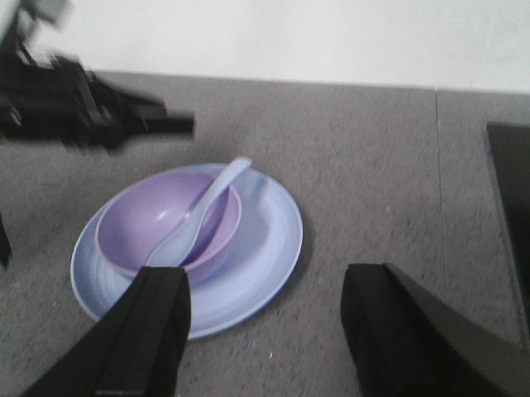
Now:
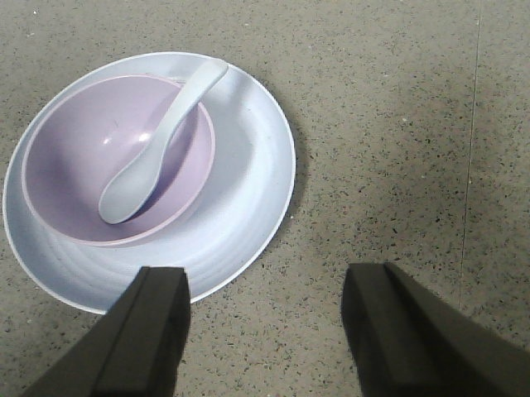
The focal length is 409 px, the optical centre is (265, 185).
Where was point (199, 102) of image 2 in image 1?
[230, 185]
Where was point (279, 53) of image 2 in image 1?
[288, 169]
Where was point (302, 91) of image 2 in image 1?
[307, 191]
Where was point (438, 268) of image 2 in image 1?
hidden
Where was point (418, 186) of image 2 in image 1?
[403, 254]
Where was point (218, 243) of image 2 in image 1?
[240, 295]
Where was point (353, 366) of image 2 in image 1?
[359, 393]
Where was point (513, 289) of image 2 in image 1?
[491, 328]
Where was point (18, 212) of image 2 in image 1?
[81, 270]
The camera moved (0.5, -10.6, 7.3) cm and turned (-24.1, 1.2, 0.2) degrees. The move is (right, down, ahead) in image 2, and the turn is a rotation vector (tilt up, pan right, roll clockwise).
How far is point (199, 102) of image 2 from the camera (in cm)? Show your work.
Match in image 1: (230, 185)
Lens distortion: small
With the camera's turn undone = (230, 185) rotated by (24.1, -1.2, -0.2) degrees = (217, 2)
Shift in y = 2 - 102 = -100 px
Pixels from centre = 2 - 185 = -183 px
Depth = (focal length * move down - pixels from centre * move ahead) / shift = (409 * (-10.6) - (-183) * 7.3) / (-100) = (-4335.4 - (-1335.9)) / (-100) = -2999.5 / (-100) = 30.0 cm
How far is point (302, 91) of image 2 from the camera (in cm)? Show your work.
Match in image 1: (307, 191)
Lens distortion: small
With the camera's turn undone = (307, 191) rotated by (24.1, -1.2, -0.2) degrees = (301, 9)
Shift in y = 9 - 91 = -82 px
Pixels from centre = 9 - 185 = -176 px
Depth = (focal length * move down - pixels from centre * move ahead) / shift = (409 * (-10.6) - (-176) * 7.3) / (-82) = (-4335.4 - (-1284.8)) / (-82) = -3050.6 / (-82) = 37.2 cm
